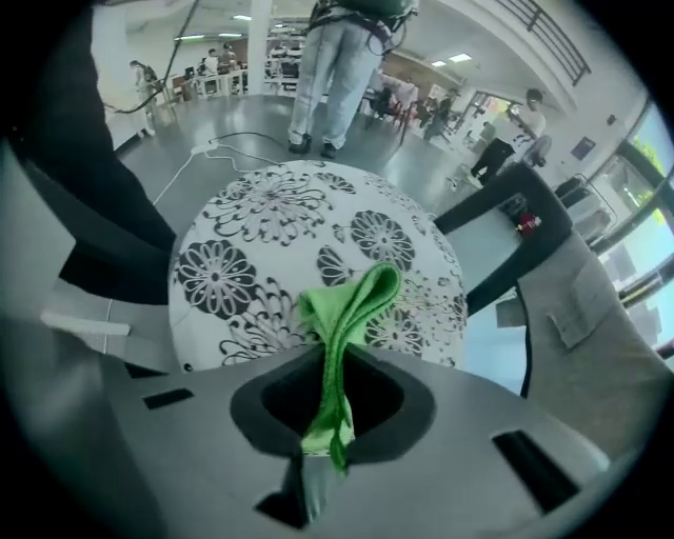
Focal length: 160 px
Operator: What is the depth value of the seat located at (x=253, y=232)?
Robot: 16.6 centimeters
